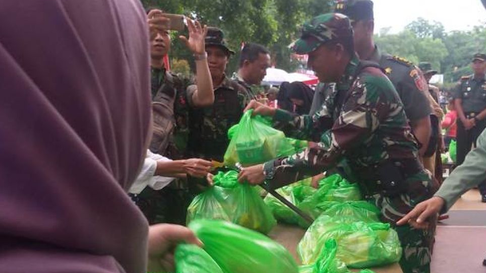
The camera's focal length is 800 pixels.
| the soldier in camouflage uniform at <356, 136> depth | 11.6 ft |
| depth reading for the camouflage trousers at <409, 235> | 12.1 ft |
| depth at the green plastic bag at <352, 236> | 11.1 ft |
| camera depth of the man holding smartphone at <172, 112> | 13.6 ft |
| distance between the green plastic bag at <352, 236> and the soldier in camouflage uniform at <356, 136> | 1.5 ft |
